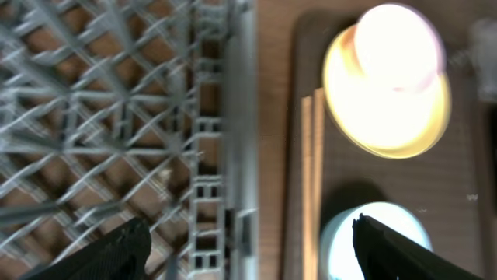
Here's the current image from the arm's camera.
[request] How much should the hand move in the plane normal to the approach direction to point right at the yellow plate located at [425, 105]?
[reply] The alignment correction needed for the yellow plate located at [425, 105] in the gripper's own frame is 245 mm right and 38 mm down.
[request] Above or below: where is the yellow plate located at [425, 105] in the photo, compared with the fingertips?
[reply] The yellow plate located at [425, 105] appears above the fingertips in the photo.
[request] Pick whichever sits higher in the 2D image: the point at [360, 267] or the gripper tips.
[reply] In the 2D image, the gripper tips appear higher than the point at [360, 267].
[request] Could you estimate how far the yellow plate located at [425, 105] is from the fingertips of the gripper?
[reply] The distance separating the yellow plate located at [425, 105] from the fingertips is 364 mm.
